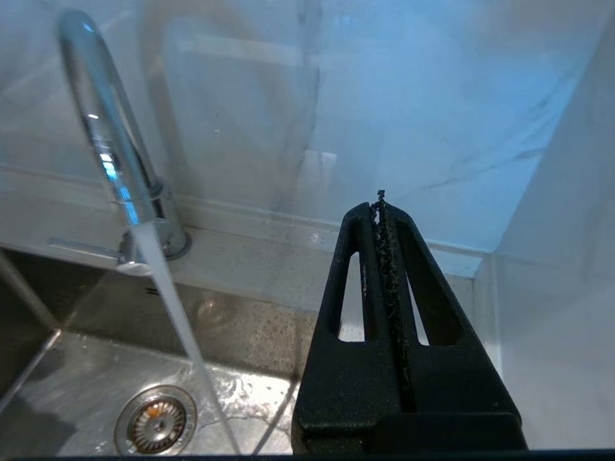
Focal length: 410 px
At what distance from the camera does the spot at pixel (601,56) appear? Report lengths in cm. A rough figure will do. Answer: approx. 31 cm
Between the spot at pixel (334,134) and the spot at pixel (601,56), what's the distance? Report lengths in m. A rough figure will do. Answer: approx. 0.24 m
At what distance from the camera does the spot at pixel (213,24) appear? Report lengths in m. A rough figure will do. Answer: approx. 0.38 m
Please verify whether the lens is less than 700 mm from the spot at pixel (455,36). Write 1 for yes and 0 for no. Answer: 1
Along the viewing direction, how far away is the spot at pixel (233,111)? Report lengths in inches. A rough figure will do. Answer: approx. 18 in
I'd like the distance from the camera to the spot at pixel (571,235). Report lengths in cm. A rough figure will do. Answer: approx. 33 cm
